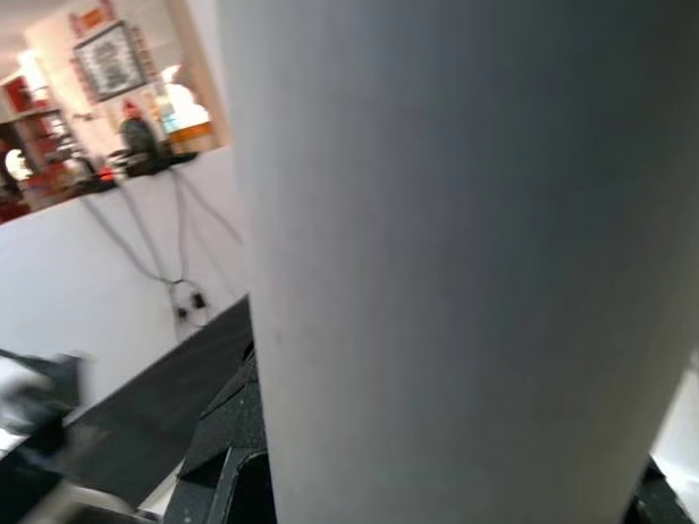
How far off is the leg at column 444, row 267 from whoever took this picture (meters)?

Approx. 0.039m

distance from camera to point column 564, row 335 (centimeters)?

Approx. 4.1cm

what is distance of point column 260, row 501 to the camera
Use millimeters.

Approx. 63mm

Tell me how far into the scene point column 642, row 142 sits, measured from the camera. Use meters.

Approx. 0.035m

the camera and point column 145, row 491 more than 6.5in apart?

Yes

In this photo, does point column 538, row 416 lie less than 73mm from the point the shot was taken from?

Yes

